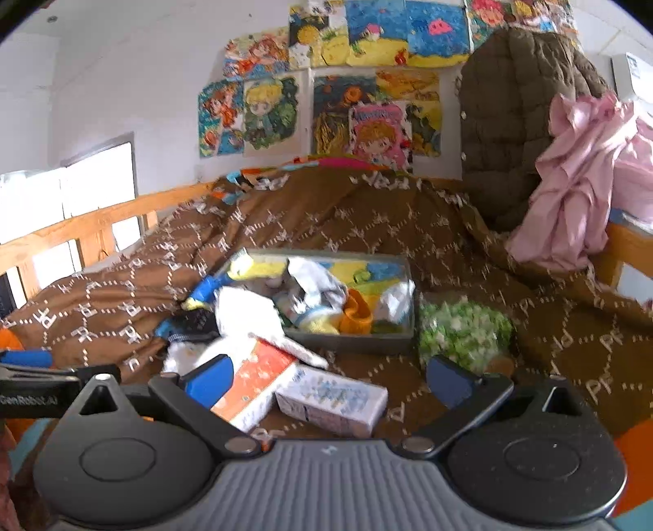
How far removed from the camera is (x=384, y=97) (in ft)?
3.422

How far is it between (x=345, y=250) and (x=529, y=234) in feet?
1.289

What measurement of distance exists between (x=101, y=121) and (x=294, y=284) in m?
1.917

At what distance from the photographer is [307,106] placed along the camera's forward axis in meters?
1.115

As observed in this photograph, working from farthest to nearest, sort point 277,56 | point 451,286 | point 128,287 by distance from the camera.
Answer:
1. point 277,56
2. point 451,286
3. point 128,287

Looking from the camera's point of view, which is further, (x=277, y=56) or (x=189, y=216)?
(x=277, y=56)

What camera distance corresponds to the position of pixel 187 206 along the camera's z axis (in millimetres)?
902

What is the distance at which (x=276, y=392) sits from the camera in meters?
0.311

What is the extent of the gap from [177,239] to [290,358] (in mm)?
494

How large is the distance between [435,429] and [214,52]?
5.371 feet

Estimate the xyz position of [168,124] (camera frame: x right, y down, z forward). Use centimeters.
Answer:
(-84.1, -82.8, 124.7)

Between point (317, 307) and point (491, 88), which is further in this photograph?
point (491, 88)

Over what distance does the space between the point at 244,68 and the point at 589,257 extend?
1.433 meters

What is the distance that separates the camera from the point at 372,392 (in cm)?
30.4

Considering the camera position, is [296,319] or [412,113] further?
[412,113]

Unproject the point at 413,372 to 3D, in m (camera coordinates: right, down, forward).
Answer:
(0.103, 0.110, 0.357)

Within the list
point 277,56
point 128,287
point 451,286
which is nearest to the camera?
point 128,287

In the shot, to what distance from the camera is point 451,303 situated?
40.7 cm

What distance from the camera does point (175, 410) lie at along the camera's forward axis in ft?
0.217

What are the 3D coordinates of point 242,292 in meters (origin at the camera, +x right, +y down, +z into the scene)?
(-0.112, 0.010, 0.376)

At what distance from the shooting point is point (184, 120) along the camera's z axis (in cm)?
122.5

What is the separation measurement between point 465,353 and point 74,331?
1.684ft

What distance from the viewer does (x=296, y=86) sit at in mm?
1086
